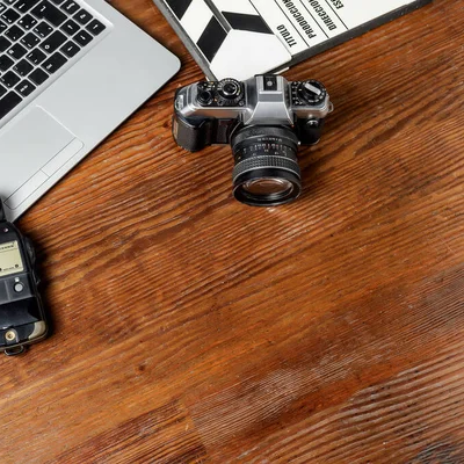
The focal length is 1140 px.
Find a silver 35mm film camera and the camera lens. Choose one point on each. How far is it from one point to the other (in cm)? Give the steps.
Silver 35mm film camera: pixel (254, 130), depth ≈ 104.2 cm
Camera lens: pixel (266, 166), depth ≈ 102.4 cm
Gap in the image plane ≈ 3.5 cm
Depth gap = 104.2 - 102.4 = 1.8 cm
Distance = √(gap in the image plane² + depth gap²) = √(3.5² + 1.8²) = 3.9 cm
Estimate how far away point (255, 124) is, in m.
1.045
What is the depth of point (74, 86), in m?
1.116
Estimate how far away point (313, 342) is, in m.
1.039
